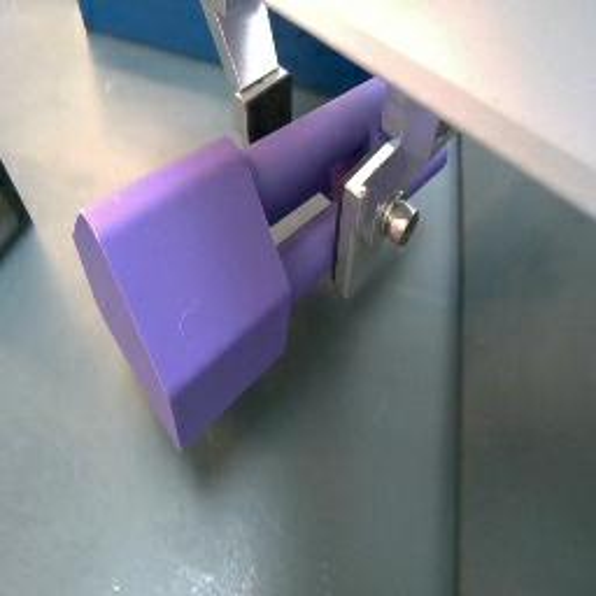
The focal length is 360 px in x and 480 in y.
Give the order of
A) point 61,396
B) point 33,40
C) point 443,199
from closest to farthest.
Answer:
point 61,396, point 443,199, point 33,40

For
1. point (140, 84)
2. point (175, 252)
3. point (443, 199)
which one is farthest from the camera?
point (140, 84)

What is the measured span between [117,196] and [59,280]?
10.7cm

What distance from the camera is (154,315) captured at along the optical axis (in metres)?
0.082

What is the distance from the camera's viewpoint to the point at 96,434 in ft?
0.436

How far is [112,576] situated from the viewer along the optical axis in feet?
0.369

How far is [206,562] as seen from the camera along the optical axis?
0.378 feet

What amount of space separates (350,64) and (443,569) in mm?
215

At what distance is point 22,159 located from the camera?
8.03 inches

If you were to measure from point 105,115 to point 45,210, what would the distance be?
0.223 ft

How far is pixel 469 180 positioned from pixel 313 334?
0.113m

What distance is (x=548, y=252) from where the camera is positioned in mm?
139

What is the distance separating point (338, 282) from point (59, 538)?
112mm

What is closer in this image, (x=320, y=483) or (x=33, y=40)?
(x=320, y=483)

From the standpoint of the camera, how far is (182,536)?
11.9 cm

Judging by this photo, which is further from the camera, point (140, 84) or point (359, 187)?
point (140, 84)

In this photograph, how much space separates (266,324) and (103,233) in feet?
0.141

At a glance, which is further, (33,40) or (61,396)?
(33,40)

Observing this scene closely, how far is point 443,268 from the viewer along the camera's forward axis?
0.179 metres

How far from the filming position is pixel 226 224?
0.302 ft

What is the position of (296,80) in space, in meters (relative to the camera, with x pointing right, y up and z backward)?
(0.004, 0.113, -0.251)

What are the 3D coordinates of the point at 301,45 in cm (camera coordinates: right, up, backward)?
(0.7, 12.4, -23.6)

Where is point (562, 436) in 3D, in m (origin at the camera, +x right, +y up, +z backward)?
(0.081, -0.031, -0.107)
